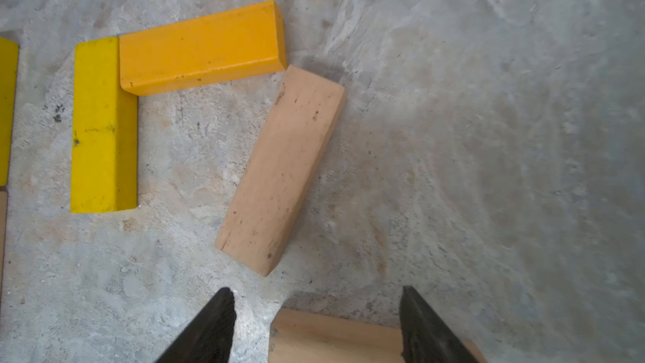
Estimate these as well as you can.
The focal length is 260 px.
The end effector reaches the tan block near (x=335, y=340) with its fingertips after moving 0.9 centimeters to the right, 3.2 centimeters down and 0.5 centimeters forward.
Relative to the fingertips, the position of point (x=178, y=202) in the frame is higher.
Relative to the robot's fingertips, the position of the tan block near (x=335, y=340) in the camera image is lower.
